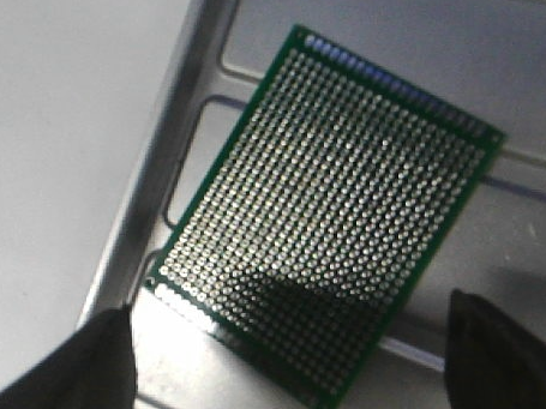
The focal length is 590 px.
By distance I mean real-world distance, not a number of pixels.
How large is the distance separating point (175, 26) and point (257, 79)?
3.1 cm

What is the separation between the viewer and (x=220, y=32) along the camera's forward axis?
6.35 inches

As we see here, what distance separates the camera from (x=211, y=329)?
157 mm

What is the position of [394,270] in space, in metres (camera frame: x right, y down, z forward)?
(0.030, 0.016, 0.146)

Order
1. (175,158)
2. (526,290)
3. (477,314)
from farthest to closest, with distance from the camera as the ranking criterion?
(175,158) > (526,290) > (477,314)

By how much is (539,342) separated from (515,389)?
0.035 feet

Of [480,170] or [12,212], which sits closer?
[480,170]

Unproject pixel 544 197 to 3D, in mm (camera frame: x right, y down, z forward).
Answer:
(64, -2, 139)

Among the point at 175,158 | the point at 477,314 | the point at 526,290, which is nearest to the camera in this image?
the point at 477,314

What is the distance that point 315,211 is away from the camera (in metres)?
0.152

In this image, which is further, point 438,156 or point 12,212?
point 12,212

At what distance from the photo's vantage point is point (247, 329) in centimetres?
15.4

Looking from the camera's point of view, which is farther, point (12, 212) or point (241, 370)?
point (12, 212)

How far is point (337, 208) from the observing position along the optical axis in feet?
0.494

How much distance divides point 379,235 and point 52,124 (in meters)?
0.102

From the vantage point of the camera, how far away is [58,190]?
0.572 ft

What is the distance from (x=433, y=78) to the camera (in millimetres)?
147

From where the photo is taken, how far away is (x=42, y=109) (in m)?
0.178

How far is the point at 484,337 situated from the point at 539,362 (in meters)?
0.011

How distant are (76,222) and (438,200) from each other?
10.1 centimetres

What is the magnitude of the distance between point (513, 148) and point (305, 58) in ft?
0.186

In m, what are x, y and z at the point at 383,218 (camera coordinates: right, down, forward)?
(0.028, 0.004, 0.147)

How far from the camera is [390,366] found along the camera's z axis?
145 millimetres
